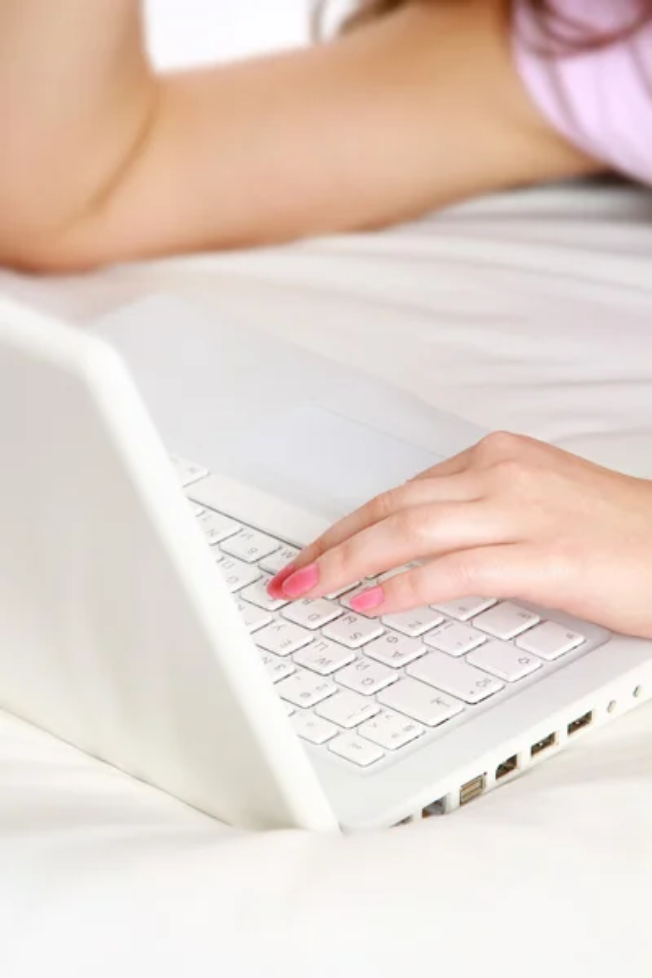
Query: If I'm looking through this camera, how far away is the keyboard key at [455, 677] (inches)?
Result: Around 31.1 inches.
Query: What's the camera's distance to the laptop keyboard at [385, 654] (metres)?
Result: Around 0.800 metres.
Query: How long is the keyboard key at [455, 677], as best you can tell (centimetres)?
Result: Around 2.8 centimetres.
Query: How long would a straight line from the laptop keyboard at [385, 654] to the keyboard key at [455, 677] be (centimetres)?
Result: Around 2.4 centimetres.
